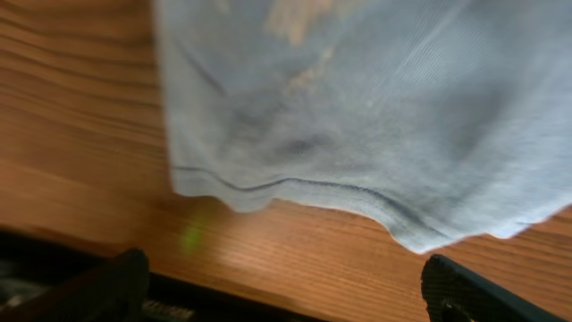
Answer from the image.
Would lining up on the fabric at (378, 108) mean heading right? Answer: Yes.
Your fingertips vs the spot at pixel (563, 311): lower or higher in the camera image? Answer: Higher.
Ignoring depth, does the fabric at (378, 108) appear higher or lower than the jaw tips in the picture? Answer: Higher.
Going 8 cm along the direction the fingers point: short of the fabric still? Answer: No.
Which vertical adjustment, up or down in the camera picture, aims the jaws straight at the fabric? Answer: up
